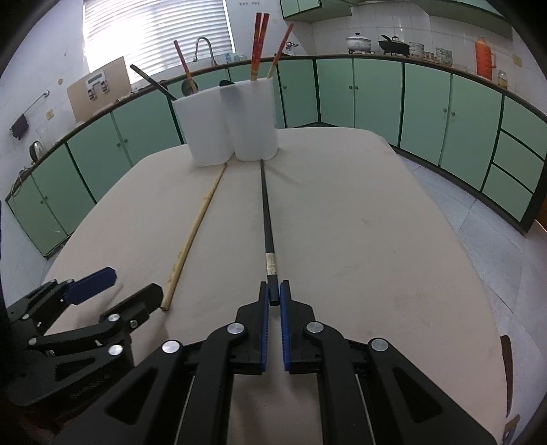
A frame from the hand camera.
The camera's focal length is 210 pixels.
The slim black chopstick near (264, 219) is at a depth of 7.6 in.
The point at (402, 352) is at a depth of 3.6 in.
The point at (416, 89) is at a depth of 35.5 in.
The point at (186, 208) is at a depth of 9.2 in.
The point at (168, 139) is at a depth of 52.3 in.
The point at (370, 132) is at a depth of 13.8 in.
